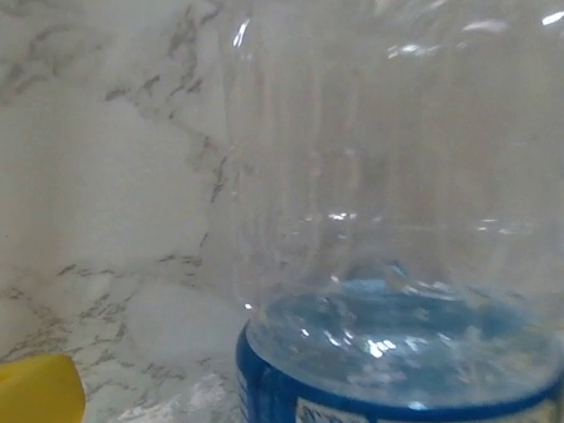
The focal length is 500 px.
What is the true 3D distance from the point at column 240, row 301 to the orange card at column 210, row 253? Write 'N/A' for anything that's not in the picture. N/A
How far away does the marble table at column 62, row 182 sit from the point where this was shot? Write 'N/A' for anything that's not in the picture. 11.3 centimetres
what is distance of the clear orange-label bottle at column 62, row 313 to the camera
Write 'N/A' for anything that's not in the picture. N/A
